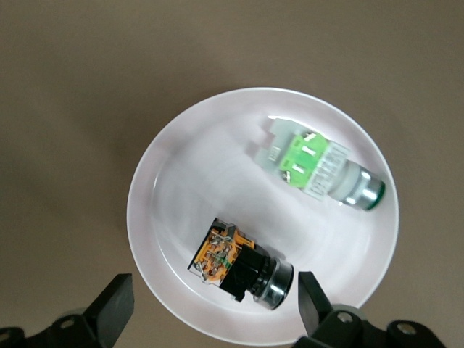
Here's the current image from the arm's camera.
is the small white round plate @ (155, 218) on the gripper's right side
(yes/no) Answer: No.
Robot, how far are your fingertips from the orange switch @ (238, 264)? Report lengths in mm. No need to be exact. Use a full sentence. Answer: The orange switch @ (238, 264) is located 25 millimetres from the end effector's fingertips.
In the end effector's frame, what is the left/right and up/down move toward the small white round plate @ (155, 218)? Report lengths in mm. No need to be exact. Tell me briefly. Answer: Move 47 millimetres to the left and 22 millimetres up.
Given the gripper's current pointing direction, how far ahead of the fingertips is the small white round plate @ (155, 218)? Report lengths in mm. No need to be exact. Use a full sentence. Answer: The along-axis distance from the fingertips to the small white round plate @ (155, 218) works out to 47 millimetres.
